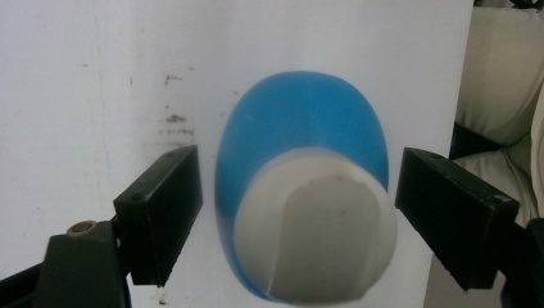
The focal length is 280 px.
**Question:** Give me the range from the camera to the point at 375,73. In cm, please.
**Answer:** 22.8 cm

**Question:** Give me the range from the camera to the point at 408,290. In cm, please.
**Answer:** 26.7 cm

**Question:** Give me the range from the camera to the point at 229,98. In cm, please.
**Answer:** 23.2 cm

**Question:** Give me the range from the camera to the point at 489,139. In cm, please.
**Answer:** 43.4 cm

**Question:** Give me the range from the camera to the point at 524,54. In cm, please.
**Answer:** 33.6 cm

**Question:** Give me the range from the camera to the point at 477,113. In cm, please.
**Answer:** 38.7 cm

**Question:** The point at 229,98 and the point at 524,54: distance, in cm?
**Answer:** 36.7 cm

